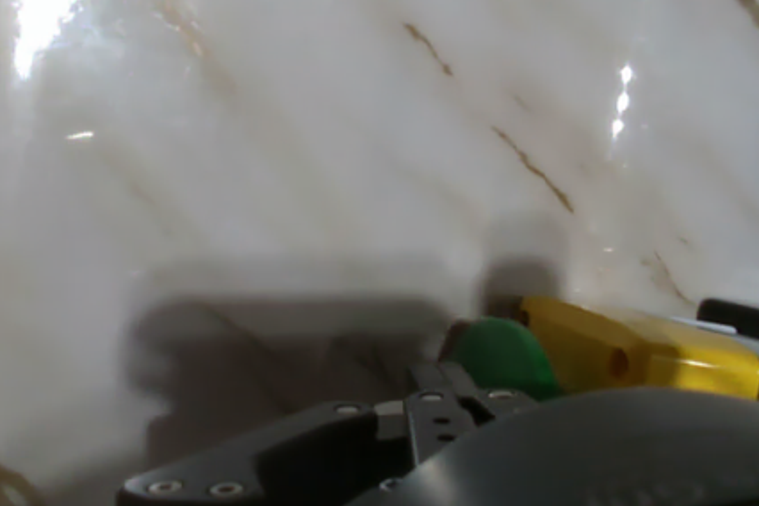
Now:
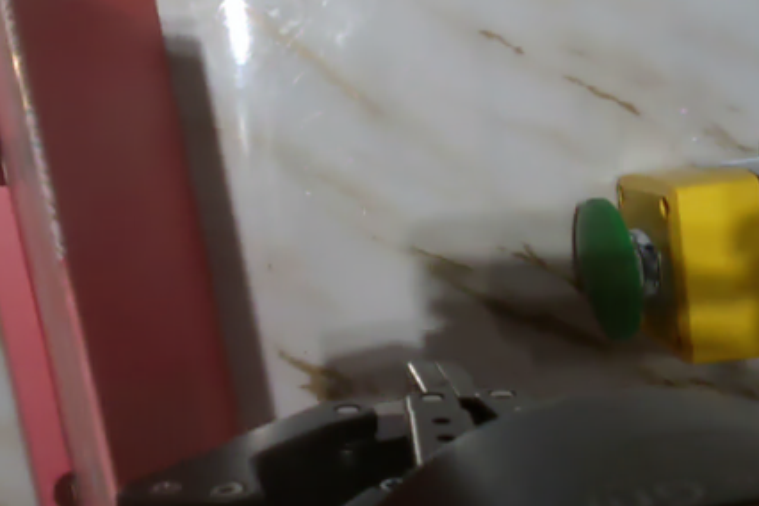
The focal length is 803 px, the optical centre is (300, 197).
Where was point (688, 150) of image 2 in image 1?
[618, 282]
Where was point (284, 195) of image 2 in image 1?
[33, 168]
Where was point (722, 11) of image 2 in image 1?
[707, 113]
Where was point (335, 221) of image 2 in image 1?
[105, 237]
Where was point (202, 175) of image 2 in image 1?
out of view
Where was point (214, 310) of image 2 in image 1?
out of view
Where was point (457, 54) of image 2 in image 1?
[364, 45]
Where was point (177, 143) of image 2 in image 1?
out of view
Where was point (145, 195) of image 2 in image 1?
out of view
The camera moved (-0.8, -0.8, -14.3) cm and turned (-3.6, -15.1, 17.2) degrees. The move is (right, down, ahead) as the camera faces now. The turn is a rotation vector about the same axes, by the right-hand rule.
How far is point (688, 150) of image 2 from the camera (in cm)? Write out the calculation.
Same point in image 1: (618, 282)
Lens distortion: small
Without the rotation = (618, 282) rotated by (3.6, 15.1, -17.2) degrees = (900, 93)
Disparity in x = 900 - 688 = 212 px
Pixels from centre = 900 - 300 = 600 px
Depth = (focal length * move right - pixels from centre * move ahead) / disparity = (803 * (-0.8) - 600 * (-14.3)) / 212 = (-642.4 - (-8580)) / 212 = 7937.6 / 212 = 37.4 cm
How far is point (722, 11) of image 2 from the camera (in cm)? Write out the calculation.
Same point in image 1: (707, 113)
Lens distortion: small
Without the rotation = (707, 113) rotated by (3.6, 15.1, -17.2) degrees = (963, -137)
Disparity in x = 963 - 722 = 241 px
Pixels from centre = 963 - 300 = 663 px
Depth = (focal length * move right - pixels from centre * move ahead) / disparity = (803 * (-0.8) - 663 * (-14.3)) / 241 = (-642.4 - (-9480.9)) / 241 = 8838.5 / 241 = 36.7 cm
